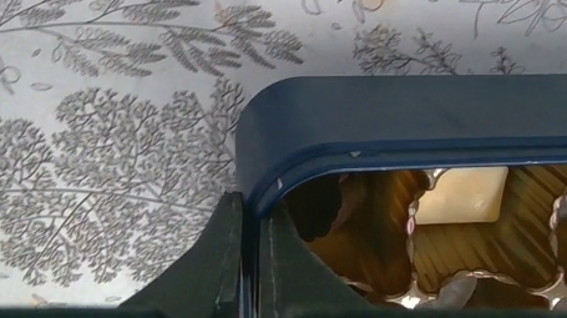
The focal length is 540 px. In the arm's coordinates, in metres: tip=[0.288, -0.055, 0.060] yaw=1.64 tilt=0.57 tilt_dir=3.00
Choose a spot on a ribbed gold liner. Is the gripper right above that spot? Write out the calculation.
Ribbed gold liner: at (502, 248)
Going straight down, the gripper lands at: (237, 142)
Gap right in the picture ≈ 0.077 m
Gap up in the picture ≈ -0.019 m
Picture right, in the arm's axes = (cos(yaw), sin(yaw)) = (cos(1.64), sin(1.64)) = (-0.069, 0.998)
Picture up, in the arm's axes = (-sin(yaw), cos(yaw)) = (-0.998, -0.069)
Move = gap right · picture right + gap up · picture up = 0.077 · (-0.069, 0.998) + (-0.019) · (-0.998, -0.069) = (0.014, 0.078) m
Goal = tip + move = (0.288, -0.055) + (0.014, 0.078) = (0.302, 0.023) m
Distance to move = √(0.014² + 0.078²) = 0.079 m
Lined up (within 0.02 m)? 0.079 ≥ 0.02, so no
